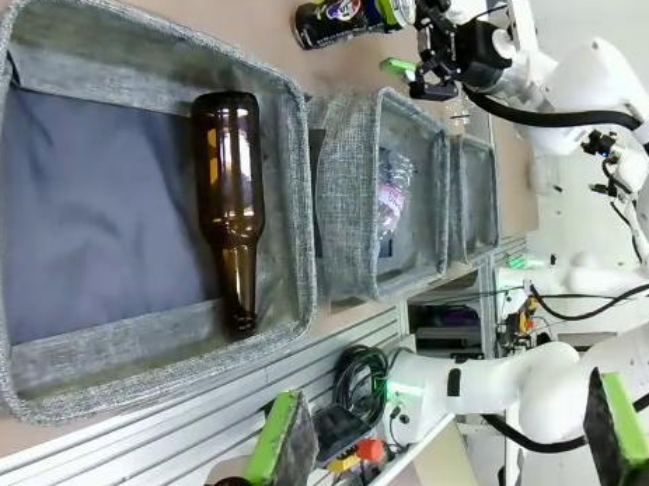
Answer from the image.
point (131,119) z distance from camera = 35.6cm.
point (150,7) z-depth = 37.4cm.
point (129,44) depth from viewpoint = 30.6cm.
